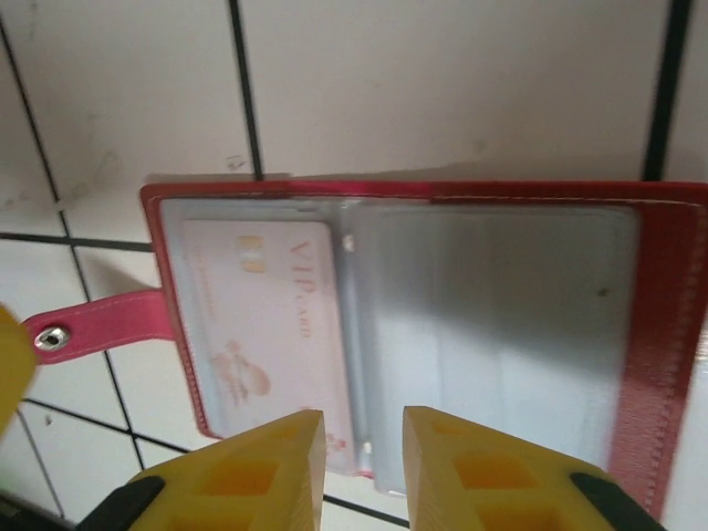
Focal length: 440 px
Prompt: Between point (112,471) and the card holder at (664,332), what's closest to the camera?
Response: the card holder at (664,332)

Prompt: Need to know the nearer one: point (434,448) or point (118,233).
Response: point (434,448)

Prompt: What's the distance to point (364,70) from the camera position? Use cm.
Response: ~10.7 centimeters

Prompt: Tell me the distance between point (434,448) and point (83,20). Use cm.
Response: ~16.0 centimeters

